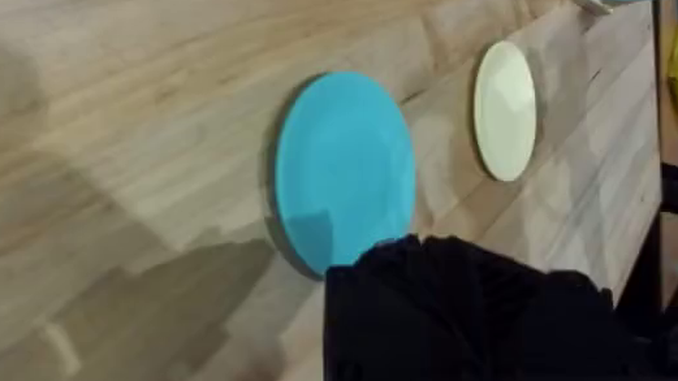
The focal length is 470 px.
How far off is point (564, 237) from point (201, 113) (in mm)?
467

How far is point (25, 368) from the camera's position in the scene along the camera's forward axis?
0.15 meters

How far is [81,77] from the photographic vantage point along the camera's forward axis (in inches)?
6.54

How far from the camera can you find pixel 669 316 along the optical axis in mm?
1954

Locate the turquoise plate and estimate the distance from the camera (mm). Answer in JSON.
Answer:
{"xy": [345, 168], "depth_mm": 264}

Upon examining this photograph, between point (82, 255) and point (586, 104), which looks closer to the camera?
point (82, 255)

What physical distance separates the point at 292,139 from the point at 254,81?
0.03 meters

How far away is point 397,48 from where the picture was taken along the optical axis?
30.7 centimetres

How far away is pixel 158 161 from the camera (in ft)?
0.61

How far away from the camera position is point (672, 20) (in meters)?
1.74

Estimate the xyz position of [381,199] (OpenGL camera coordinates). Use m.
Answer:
(0.026, -0.006, -0.286)

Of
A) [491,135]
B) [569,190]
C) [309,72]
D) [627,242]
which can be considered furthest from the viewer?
[627,242]

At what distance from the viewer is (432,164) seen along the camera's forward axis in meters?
0.34

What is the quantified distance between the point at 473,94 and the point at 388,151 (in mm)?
130

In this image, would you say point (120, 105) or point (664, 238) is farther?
point (664, 238)

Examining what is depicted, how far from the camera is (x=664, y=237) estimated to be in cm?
181.8

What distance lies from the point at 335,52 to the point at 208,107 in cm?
9.0

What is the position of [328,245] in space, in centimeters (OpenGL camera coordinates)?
(-0.6, -2.9, -25.2)
